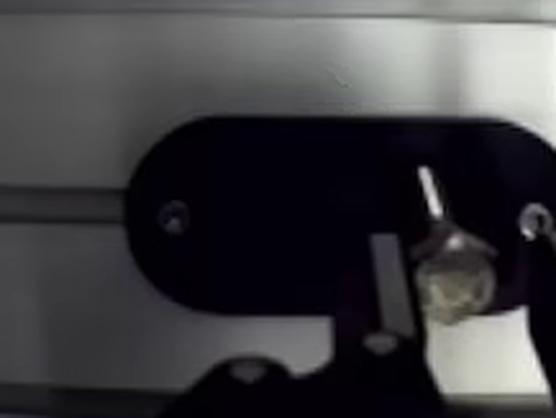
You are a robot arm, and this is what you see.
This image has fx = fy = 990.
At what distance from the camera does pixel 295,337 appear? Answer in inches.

9.2 in

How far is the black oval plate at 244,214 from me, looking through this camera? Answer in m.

0.220 m

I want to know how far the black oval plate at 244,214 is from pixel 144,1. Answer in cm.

5.6 cm

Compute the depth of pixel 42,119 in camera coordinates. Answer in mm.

227 mm

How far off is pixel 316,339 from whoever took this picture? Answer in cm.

23.5 cm

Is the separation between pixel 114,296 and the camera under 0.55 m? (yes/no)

yes

